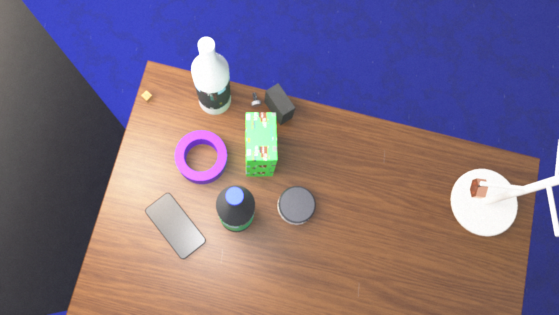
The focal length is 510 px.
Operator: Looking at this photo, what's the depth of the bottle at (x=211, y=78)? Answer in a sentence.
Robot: Measured from the camera, the bottle at (x=211, y=78) is 102.0 centimetres away.
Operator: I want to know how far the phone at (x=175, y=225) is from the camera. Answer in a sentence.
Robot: Along the camera's viewing axis, the phone at (x=175, y=225) is 114.7 centimetres out.
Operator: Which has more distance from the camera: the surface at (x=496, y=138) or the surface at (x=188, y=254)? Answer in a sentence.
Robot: In terms of distance to the camera, between the surface at (x=188, y=254) and the surface at (x=496, y=138) the larger belongs to the surface at (x=496, y=138).
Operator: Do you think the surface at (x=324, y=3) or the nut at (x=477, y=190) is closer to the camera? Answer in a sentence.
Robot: The nearer to the camera, of the surface at (x=324, y=3) and the nut at (x=477, y=190), is the nut at (x=477, y=190).
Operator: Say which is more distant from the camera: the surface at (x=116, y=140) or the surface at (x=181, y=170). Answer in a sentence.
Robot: Of the surface at (x=116, y=140) and the surface at (x=181, y=170), the one with the larger depth is the surface at (x=116, y=140).
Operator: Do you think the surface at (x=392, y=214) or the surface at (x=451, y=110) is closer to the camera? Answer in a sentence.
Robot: Of the surface at (x=392, y=214) and the surface at (x=451, y=110), the lower depth value goes to the surface at (x=392, y=214).
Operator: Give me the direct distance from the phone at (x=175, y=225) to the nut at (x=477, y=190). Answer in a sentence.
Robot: The distance separating the phone at (x=175, y=225) and the nut at (x=477, y=190) is roughly 65.0 centimetres.
